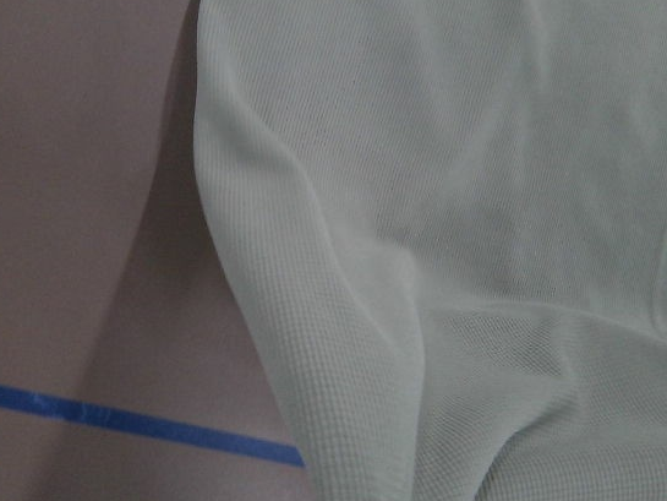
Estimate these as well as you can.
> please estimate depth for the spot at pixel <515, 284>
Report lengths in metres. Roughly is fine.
0.35 meters
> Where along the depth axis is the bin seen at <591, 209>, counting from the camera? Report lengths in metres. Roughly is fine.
bin not visible
